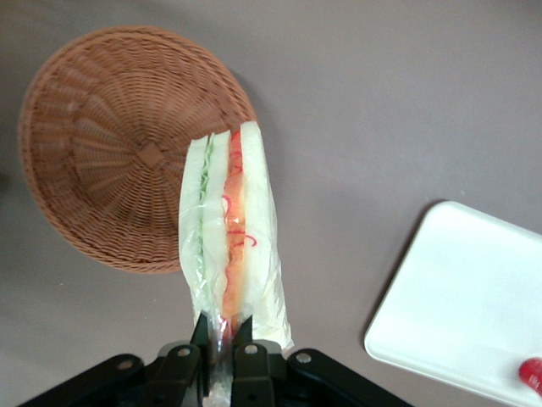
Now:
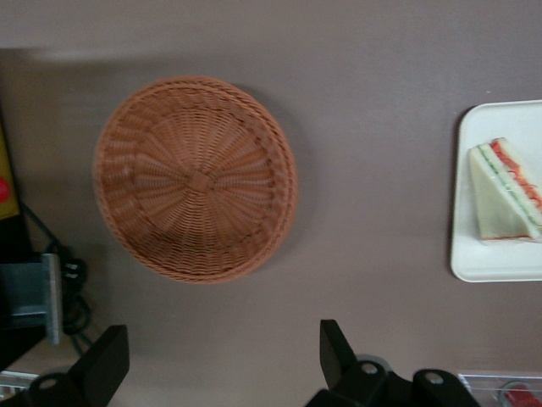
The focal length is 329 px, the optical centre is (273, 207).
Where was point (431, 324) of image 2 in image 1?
hidden
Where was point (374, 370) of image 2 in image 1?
on the gripper
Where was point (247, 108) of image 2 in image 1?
[236, 104]
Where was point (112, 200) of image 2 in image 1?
[38, 132]
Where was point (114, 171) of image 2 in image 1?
[56, 101]
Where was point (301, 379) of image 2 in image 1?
hidden
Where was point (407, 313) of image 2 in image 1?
hidden
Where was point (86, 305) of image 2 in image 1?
out of view
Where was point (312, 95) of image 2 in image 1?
[306, 120]
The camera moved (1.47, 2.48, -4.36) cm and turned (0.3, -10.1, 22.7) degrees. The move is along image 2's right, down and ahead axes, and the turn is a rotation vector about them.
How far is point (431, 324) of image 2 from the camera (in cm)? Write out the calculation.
Match in image 1: hidden, so can't triangulate
Depth by eye ≈ 53.8 cm
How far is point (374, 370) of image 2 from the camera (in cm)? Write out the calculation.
Match in image 1: it moves with the camera, so can't triangulate
Depth by eye ≈ 10.2 cm
